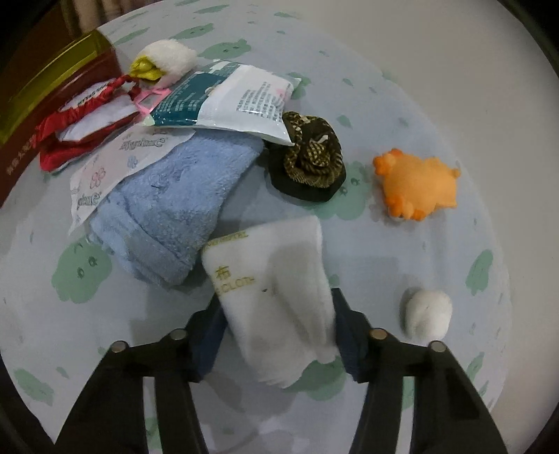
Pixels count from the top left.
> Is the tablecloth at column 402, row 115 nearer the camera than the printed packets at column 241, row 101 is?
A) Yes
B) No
B)
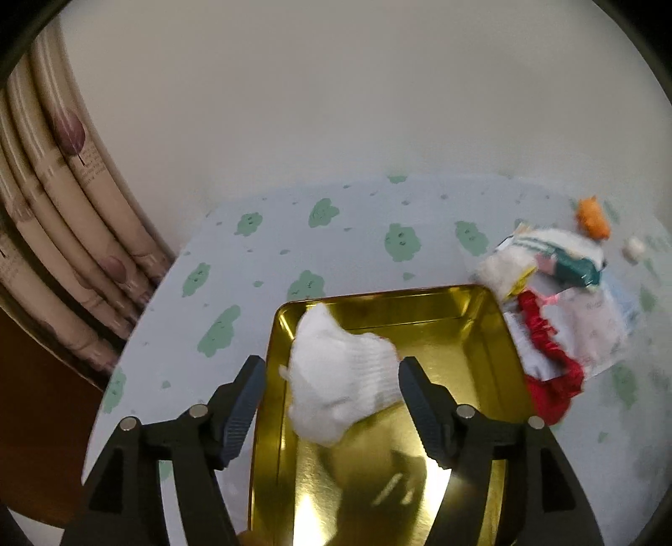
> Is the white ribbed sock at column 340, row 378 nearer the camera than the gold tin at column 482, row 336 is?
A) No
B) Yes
B)
